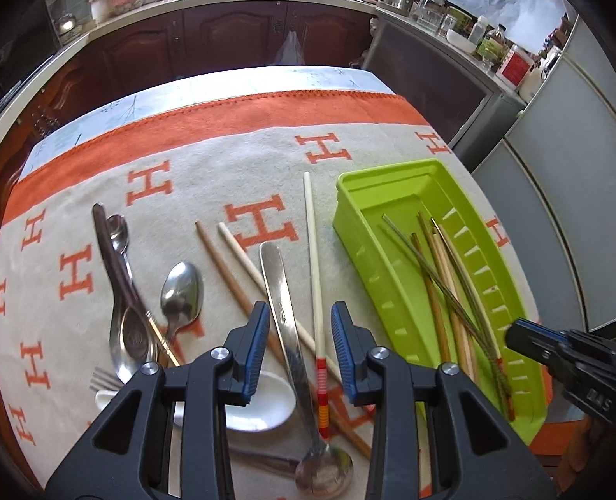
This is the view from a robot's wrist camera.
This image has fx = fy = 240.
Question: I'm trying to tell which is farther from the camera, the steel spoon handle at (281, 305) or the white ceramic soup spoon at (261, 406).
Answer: The steel spoon handle

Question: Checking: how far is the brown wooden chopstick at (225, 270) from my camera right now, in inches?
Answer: 6.2 inches

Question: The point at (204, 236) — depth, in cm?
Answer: 16.5 centimetres

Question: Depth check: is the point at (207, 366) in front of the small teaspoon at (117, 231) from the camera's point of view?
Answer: Yes

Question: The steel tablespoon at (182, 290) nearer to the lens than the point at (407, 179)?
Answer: Yes

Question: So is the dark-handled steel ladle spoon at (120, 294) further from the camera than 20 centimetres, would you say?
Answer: No

